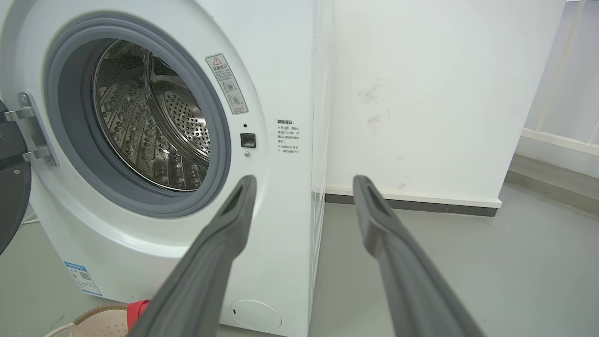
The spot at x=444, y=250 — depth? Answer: 81.1cm.
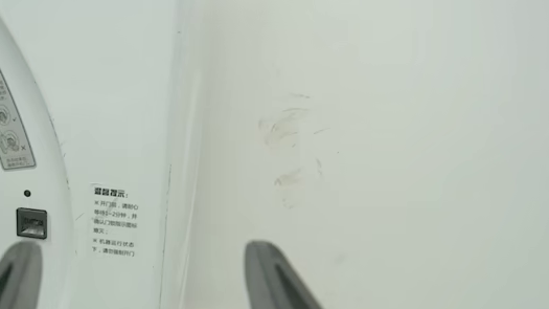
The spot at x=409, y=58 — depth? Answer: 93.7cm.
